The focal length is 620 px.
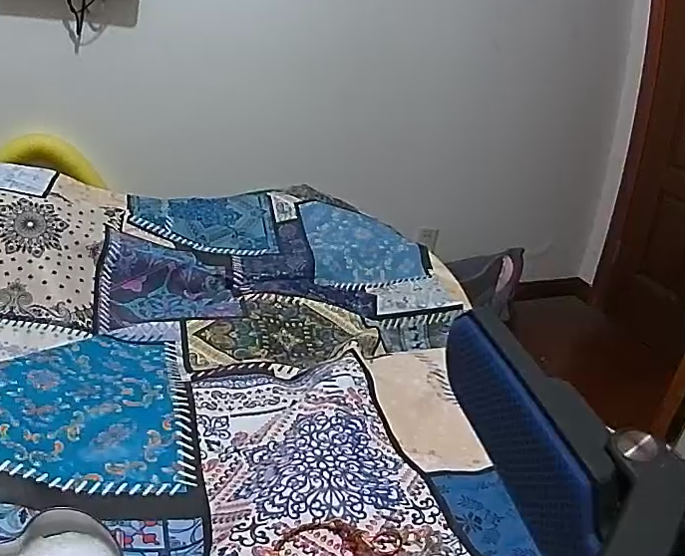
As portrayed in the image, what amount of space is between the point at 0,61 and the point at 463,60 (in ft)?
4.589

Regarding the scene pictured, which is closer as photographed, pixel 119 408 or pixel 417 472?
pixel 417 472

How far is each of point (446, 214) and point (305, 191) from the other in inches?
41.80

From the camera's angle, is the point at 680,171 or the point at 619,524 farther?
the point at 680,171

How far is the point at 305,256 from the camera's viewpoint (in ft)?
3.226

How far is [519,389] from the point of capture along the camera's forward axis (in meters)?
0.099

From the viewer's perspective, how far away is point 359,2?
1.647 m

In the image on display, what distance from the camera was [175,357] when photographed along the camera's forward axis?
636 mm

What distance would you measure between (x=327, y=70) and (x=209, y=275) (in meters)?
1.009

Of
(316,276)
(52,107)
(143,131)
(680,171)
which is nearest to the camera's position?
(316,276)

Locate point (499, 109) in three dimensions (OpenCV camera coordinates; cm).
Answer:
(55.2, -54.4, 199.8)

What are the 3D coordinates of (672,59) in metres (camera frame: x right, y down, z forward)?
(1.272, -0.699, 1.939)

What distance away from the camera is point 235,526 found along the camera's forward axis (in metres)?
0.377

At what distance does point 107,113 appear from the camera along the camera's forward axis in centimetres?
150.9

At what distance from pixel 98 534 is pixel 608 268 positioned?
2360mm

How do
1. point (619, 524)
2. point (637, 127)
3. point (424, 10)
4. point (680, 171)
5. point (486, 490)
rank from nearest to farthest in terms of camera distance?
point (619, 524)
point (486, 490)
point (424, 10)
point (680, 171)
point (637, 127)

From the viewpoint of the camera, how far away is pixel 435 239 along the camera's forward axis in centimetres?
212.0

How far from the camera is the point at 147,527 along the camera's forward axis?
15.62 inches

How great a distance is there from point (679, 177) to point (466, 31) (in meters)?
0.957

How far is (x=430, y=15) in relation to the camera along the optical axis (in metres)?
1.752

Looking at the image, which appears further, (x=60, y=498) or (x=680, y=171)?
(x=680, y=171)

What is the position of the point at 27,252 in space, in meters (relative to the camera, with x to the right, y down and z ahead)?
(-0.403, -0.022, 0.719)

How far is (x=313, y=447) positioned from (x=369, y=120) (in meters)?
1.500
